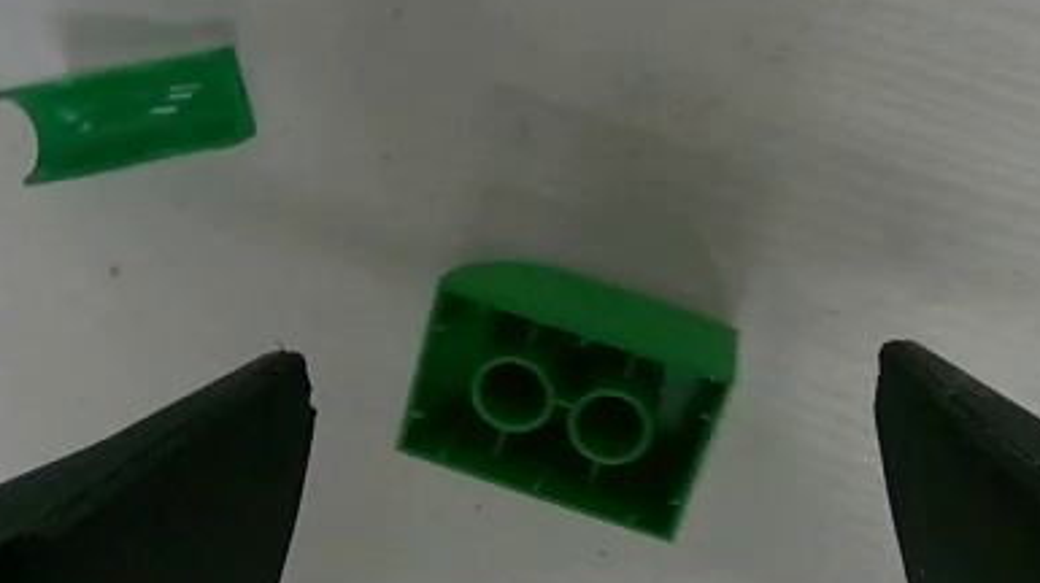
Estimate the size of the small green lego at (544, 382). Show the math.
Actual span: about 4.7 cm
Edge pixels: (426, 345), (709, 434)
Span in the image = sqrt((709 - 426)^2 + (434 - 345)^2) = 297 px
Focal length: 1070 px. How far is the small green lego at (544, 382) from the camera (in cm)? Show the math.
Distance = focal length * actual span / span in the image = 1070 * 4.7 / 297 = 16.9 cm
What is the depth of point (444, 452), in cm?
17.1
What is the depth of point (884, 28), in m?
0.164
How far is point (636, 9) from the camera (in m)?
0.167
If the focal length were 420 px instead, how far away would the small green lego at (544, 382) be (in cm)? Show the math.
Distance = focal length * actual span / span in the image = 420 * 4.7 / 297 = 6.6 cm
